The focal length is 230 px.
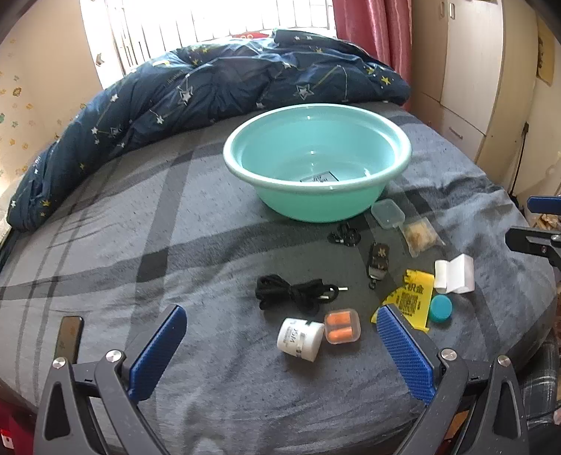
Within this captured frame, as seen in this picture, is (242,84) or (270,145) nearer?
(270,145)

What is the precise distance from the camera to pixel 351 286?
0.806 ft

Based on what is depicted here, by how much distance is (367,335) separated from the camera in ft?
0.659

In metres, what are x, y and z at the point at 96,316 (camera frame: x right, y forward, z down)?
(-0.282, 0.246, 0.131)

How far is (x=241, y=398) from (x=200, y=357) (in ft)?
0.207

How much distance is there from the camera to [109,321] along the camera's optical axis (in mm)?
240

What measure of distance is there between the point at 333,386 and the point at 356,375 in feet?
0.080

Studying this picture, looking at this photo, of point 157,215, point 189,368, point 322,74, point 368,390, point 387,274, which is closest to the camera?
point 368,390

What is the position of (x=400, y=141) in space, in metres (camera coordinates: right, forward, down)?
(0.172, 0.281, -0.127)

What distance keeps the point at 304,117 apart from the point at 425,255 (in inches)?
12.59

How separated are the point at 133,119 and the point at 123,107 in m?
0.059

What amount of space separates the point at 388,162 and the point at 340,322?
24.8 cm

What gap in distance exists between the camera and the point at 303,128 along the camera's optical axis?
40.9 centimetres

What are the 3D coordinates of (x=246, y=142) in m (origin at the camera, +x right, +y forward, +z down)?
(-0.056, 0.358, -0.141)

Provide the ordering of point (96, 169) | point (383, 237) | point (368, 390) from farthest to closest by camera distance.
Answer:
1. point (96, 169)
2. point (383, 237)
3. point (368, 390)

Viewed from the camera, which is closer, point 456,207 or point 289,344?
point 289,344

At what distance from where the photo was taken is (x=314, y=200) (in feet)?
0.841

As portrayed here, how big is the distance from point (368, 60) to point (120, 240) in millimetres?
904

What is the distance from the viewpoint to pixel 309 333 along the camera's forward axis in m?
0.185

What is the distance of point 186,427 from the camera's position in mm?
149

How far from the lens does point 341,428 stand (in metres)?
0.142

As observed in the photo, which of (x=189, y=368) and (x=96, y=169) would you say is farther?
(x=96, y=169)

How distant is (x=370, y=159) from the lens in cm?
37.0
